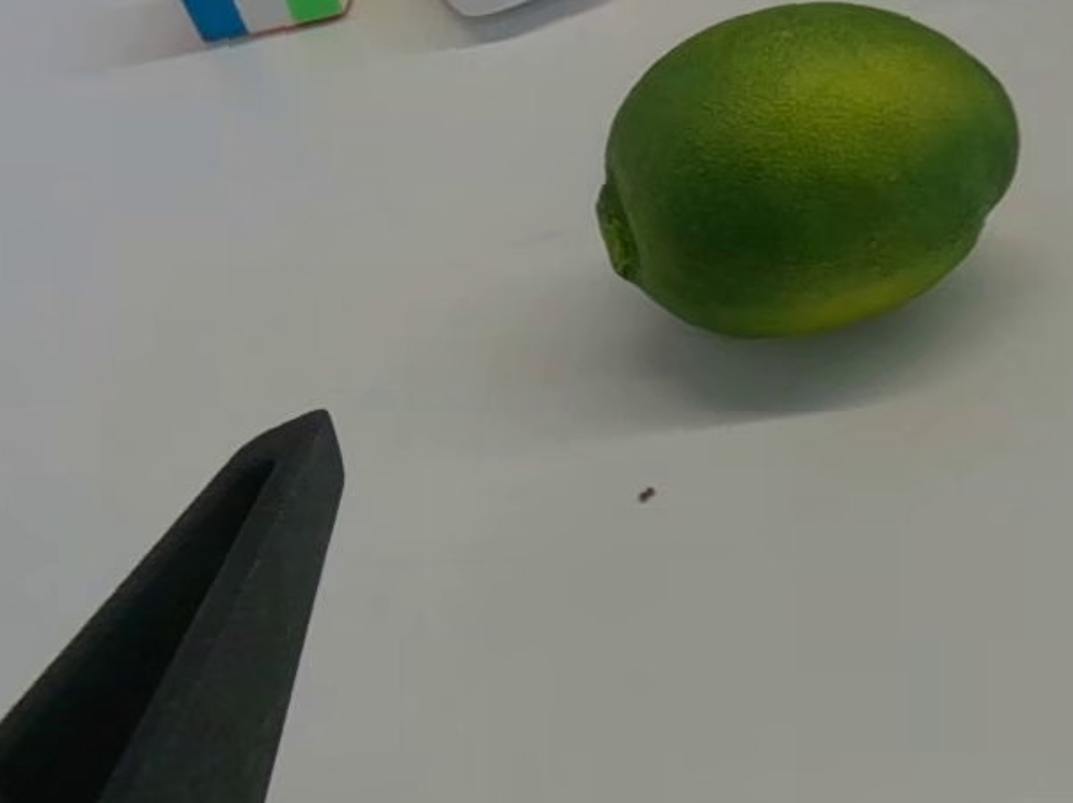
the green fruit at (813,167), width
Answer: 8 centimeters
